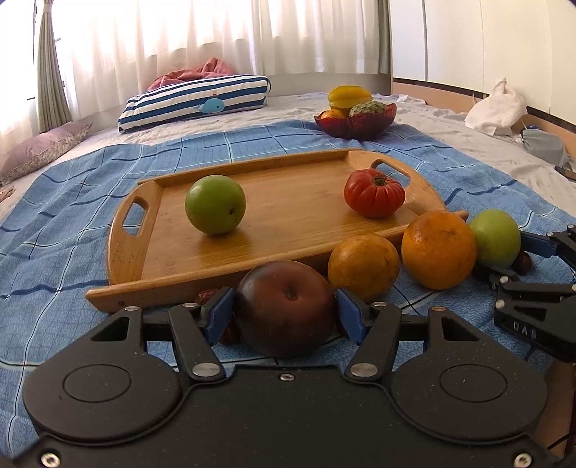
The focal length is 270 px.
In this picture, how far from the camera is the dark red round apple near <286, 305>?
(1) 128 millimetres (2) 63 millimetres (3) 31 millimetres
1
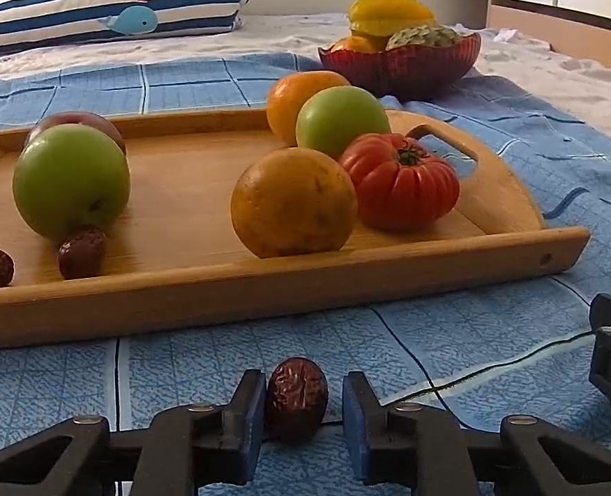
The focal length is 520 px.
In this picture, how far from the camera is pixel <494, 307>?
(1) 50 millimetres (2) 106 millimetres (3) 225 millimetres (4) 477 millimetres
3
